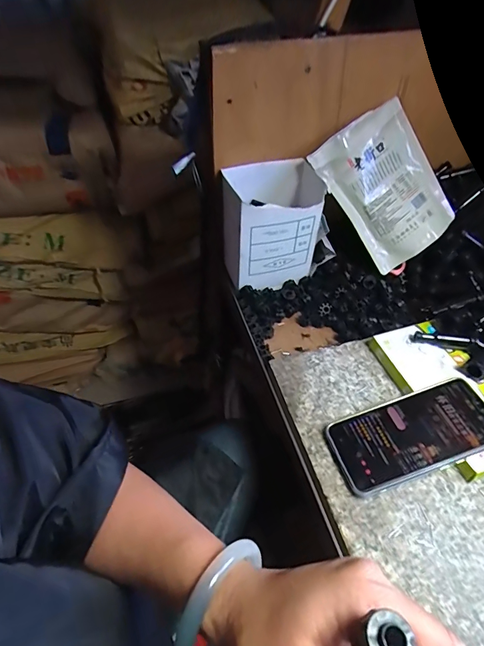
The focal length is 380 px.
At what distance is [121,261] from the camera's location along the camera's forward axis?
3.441 feet

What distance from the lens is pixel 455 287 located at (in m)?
0.515

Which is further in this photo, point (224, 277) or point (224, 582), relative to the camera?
point (224, 277)

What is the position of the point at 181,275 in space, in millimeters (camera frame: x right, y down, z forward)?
(-179, -140, 1115)

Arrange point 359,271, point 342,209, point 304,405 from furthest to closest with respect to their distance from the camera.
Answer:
1. point 359,271
2. point 342,209
3. point 304,405

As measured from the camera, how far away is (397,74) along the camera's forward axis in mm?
489

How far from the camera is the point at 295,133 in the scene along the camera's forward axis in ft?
1.660

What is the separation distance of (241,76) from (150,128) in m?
0.585

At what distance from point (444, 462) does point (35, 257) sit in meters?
1.009

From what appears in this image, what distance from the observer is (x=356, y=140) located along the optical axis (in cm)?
50.7

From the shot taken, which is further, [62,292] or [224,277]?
[62,292]

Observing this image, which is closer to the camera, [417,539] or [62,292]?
[417,539]

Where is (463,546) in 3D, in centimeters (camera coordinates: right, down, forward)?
(19.0, 19.2, 32.7)

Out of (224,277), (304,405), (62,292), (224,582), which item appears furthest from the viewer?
(62,292)

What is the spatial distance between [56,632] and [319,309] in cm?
44.1

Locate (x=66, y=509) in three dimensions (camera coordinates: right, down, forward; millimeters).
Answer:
(-120, 127, 259)

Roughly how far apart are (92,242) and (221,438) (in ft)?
2.407

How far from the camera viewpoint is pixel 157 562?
222 millimetres

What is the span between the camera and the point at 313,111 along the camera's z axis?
19.19 inches

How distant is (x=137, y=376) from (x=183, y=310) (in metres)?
0.318

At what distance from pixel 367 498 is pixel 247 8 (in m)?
1.143

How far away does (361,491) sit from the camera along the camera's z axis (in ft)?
1.140

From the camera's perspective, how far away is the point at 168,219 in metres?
1.067
